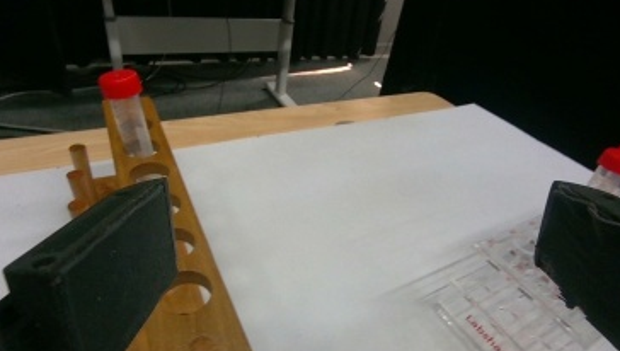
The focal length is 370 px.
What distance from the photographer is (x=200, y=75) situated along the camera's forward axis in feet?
6.729

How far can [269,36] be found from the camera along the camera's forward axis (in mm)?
1777

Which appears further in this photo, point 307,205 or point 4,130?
point 4,130

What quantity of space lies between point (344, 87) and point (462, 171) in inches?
72.57

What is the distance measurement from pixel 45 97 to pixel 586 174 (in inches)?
76.55

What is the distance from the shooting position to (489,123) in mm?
572

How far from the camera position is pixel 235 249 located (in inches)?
11.64

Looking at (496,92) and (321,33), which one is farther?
(321,33)

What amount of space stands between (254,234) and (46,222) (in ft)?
0.523

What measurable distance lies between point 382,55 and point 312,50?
0.662 meters

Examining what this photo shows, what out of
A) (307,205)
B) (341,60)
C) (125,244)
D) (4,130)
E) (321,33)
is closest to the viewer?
(125,244)

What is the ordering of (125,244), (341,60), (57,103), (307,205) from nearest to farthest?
1. (125,244)
2. (307,205)
3. (57,103)
4. (341,60)

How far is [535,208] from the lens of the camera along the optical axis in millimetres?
401

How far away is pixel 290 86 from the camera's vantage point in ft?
6.963

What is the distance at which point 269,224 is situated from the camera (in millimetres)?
324

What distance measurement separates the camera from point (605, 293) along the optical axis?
6.8 cm

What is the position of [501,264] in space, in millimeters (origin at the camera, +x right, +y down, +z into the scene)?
(118, 55, 224)

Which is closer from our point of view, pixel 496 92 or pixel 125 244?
pixel 125 244

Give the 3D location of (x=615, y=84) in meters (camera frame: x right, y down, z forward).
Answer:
(0.657, -0.196, 0.772)

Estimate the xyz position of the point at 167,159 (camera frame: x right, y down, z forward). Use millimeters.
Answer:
(-89, -10, 236)

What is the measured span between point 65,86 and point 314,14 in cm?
144.7

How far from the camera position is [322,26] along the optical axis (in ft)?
7.753

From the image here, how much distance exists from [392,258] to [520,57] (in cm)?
100.6
